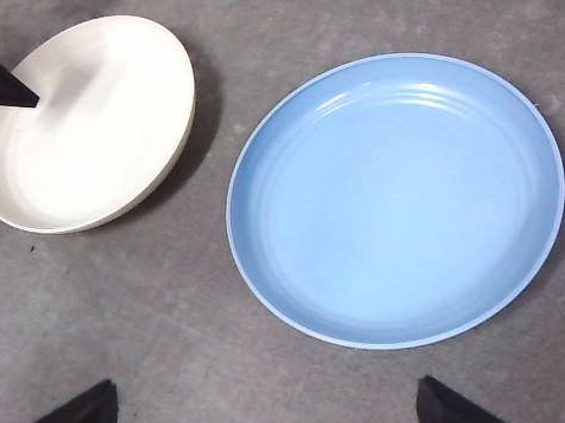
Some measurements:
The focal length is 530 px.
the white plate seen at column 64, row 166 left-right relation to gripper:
Left.
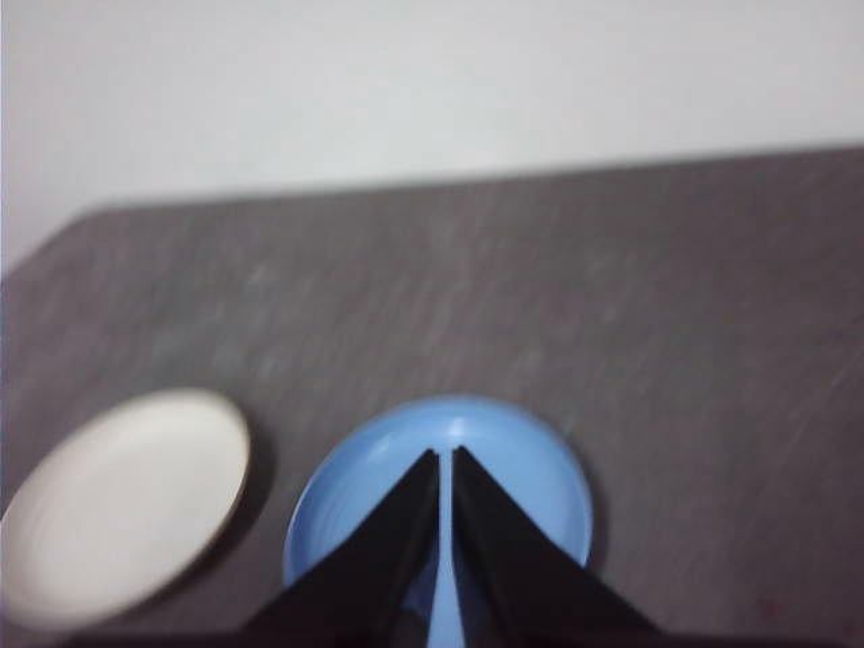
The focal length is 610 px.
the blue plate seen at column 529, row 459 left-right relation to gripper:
Right.
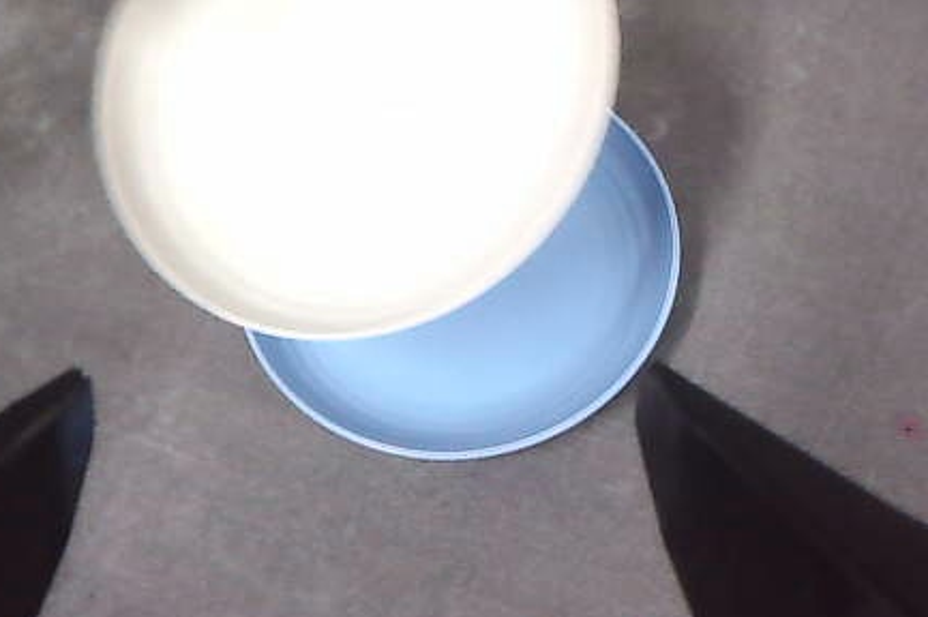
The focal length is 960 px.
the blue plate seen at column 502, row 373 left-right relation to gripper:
Right.
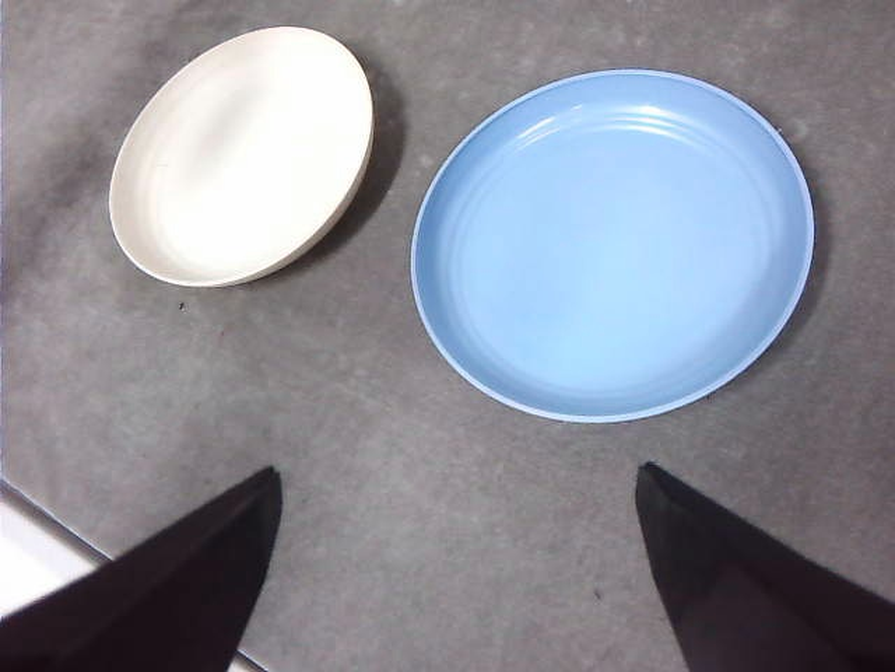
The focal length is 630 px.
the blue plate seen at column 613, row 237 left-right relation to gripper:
Right.
